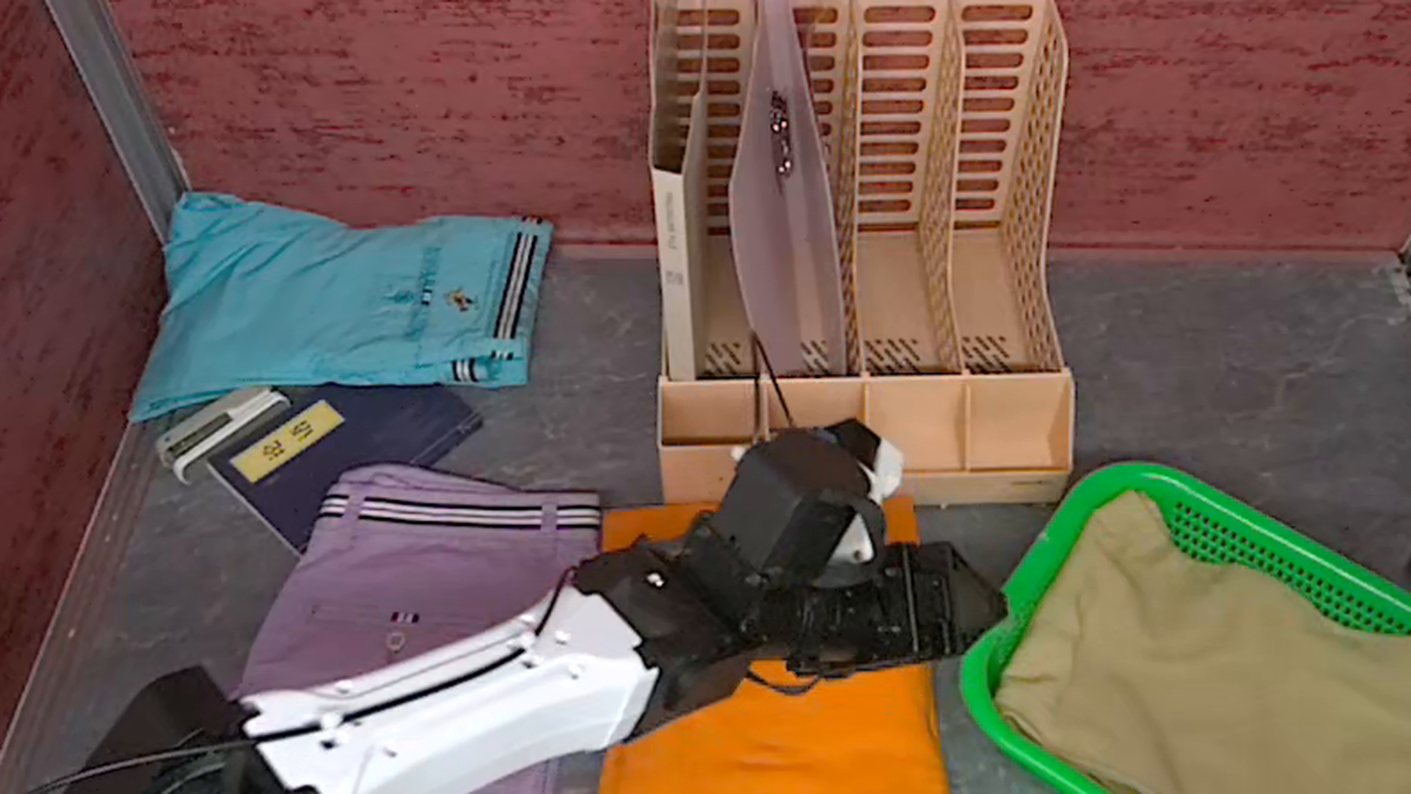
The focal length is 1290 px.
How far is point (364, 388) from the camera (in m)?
1.108
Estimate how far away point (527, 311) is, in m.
1.171
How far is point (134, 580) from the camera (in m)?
1.011
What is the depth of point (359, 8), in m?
1.062
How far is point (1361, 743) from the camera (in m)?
0.882
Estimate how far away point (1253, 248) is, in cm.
126.5
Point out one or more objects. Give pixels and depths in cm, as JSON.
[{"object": "lilac paper folder", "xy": [789, 263], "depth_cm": 120.1}, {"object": "cardboard sheet in organizer", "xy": [676, 193], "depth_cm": 86.4}, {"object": "folded teal shirt", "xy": [259, 298], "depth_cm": 115.5}, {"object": "dark blue book", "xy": [286, 477], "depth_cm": 105.3}]
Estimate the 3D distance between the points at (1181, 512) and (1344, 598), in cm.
12.3
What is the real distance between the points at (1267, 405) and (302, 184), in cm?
89.9
